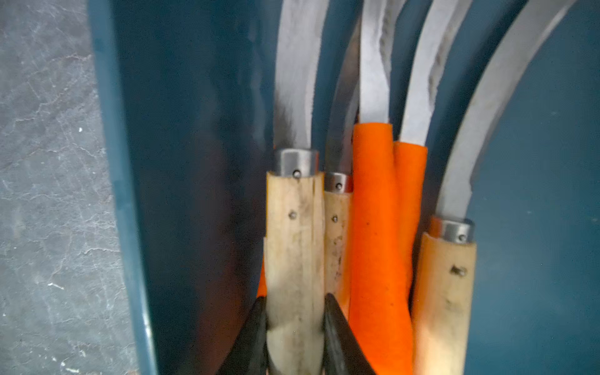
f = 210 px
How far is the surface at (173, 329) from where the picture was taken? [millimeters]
69mm.
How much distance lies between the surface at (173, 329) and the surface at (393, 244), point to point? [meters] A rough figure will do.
0.09m.
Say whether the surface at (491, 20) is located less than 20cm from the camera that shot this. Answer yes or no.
Yes.
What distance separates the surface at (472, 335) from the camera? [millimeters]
114mm.
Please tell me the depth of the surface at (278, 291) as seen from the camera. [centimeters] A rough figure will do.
7cm.
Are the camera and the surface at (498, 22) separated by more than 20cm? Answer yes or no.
No.
